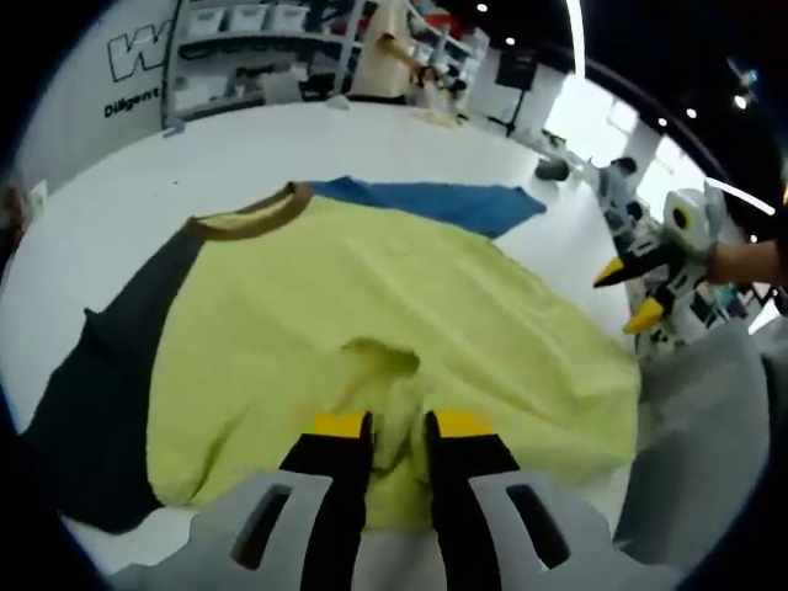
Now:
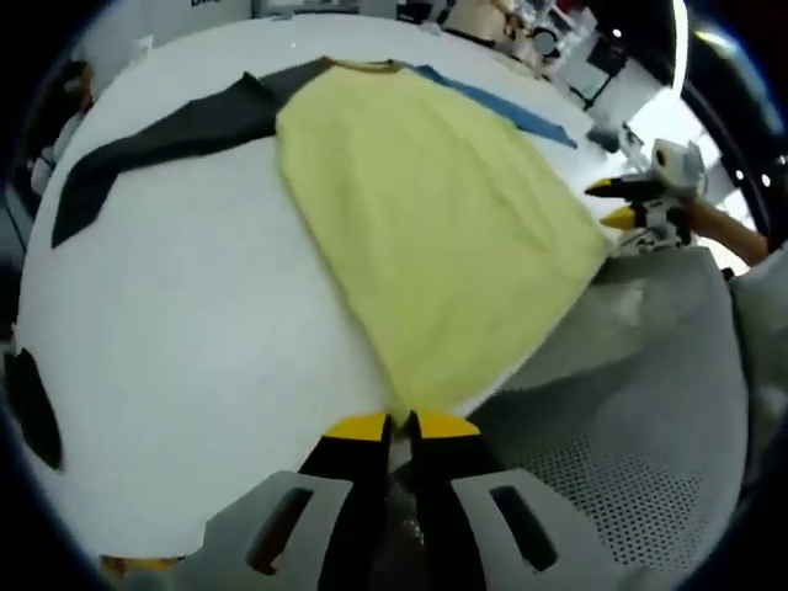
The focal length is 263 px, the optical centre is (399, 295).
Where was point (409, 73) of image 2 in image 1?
[320, 203]
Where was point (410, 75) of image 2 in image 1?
[323, 207]
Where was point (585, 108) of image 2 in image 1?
[509, 134]
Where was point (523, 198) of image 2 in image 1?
[558, 414]
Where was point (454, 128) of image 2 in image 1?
[429, 329]
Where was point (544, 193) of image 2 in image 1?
[571, 365]
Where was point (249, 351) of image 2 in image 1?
out of view
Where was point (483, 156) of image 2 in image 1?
[490, 375]
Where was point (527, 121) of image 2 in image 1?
[493, 207]
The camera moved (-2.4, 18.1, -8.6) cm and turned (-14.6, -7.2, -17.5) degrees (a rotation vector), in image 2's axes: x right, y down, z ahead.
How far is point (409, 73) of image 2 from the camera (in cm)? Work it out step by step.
In image 1: (320, 203)
Lens distortion: too large to triangulate
Depth by eye ≈ 29.8 cm
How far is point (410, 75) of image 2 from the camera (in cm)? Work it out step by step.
In image 1: (323, 207)
Lens distortion: too large to triangulate
Depth by eye ≈ 29.6 cm
